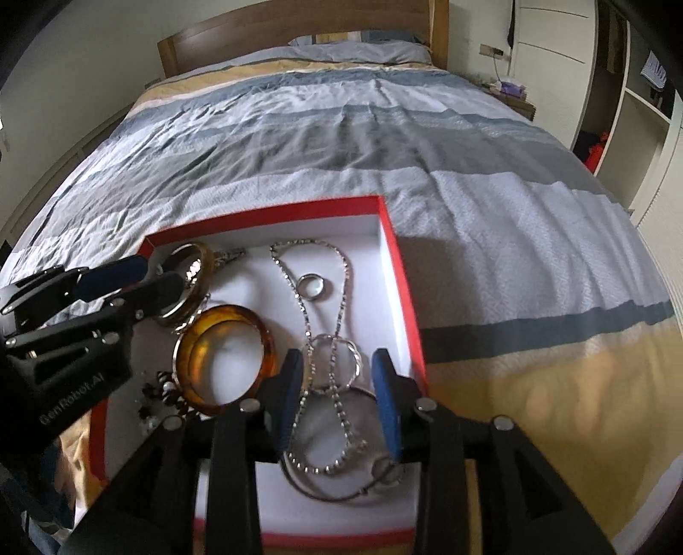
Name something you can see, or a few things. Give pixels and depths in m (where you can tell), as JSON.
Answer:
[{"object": "striped bedspread", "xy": [342, 141], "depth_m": 0.305}, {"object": "small ring", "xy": [314, 286]}, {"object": "limp silver chain necklace", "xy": [332, 375]}, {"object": "red-rimmed box", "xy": [401, 273], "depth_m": 0.140}, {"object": "stiff amber bangle", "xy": [226, 354]}]

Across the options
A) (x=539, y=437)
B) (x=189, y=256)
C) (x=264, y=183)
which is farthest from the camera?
(x=264, y=183)

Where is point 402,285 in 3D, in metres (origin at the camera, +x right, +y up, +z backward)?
(0.035, 0.001, -0.138)

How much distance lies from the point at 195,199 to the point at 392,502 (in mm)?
337

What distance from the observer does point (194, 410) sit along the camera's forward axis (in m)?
0.133

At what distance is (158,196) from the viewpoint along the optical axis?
287 millimetres

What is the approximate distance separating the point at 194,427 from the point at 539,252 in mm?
261

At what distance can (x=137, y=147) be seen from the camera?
47.8 cm

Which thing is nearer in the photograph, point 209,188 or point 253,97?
point 209,188

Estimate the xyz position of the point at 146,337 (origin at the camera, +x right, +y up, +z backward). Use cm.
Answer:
(-15.4, -4.0, -16.8)

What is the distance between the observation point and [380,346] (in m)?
0.156

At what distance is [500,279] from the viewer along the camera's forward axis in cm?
16.9

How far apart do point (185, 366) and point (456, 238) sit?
0.225 m

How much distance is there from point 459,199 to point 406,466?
0.227m

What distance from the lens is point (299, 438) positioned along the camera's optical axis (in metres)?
0.129

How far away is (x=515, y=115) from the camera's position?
1.346 feet

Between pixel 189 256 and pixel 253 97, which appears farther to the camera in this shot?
pixel 253 97

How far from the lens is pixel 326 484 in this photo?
0.112 meters
